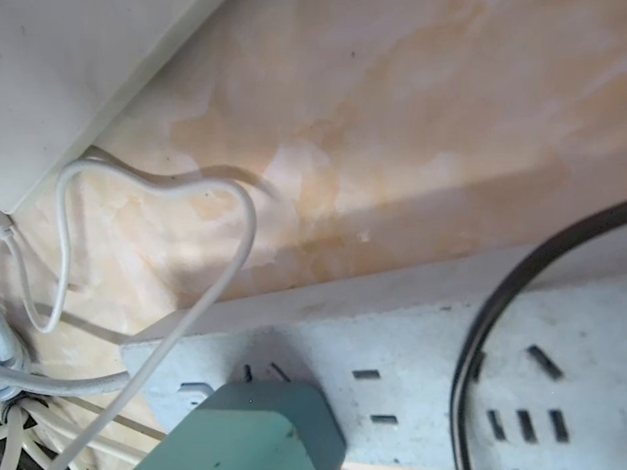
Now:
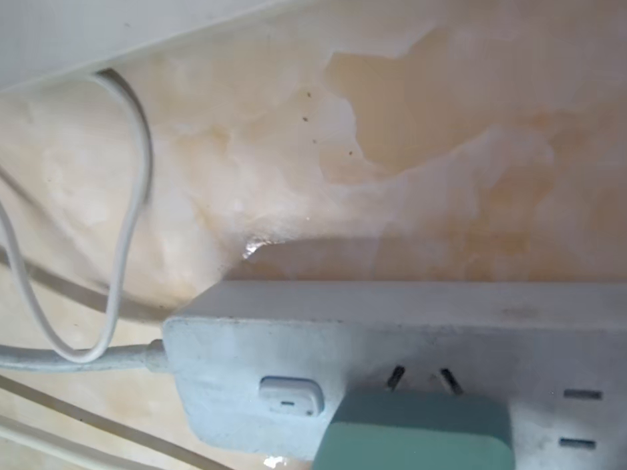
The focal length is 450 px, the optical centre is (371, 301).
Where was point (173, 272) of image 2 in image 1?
[147, 310]
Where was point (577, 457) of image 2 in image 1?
[389, 432]
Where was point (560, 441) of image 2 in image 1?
[371, 418]
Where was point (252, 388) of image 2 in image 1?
[177, 394]
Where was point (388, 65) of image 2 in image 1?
[200, 122]
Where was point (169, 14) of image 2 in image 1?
[58, 134]
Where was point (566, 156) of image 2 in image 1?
[339, 158]
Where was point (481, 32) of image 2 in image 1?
[243, 76]
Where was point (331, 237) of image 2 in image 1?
[221, 264]
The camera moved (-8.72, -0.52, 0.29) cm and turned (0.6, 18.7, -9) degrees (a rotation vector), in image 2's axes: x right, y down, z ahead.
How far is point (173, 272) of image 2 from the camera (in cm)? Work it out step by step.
Match in image 1: (147, 310)
Lens distortion: small
With the camera's turn undone = (147, 310) rotated by (-0.6, -18.7, 9) degrees = (-79, 259)
Shift in x = -79 - 173 = -252 px
Pixels from centre = -79 - 371 = -450 px
Depth = (focal length * move right - pixels from centre * move ahead) / shift = (450 * (-8.72) - (-450) * 0.29) / (-252) = (-3924 - (-130.5)) / (-252) = -3793.5 / (-252) = 15.1 cm
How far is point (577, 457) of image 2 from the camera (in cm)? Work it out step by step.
Match in image 1: (389, 432)
Lens distortion: small, but non-square pixels can throw off triangulation
Depth ~ 10.7 cm
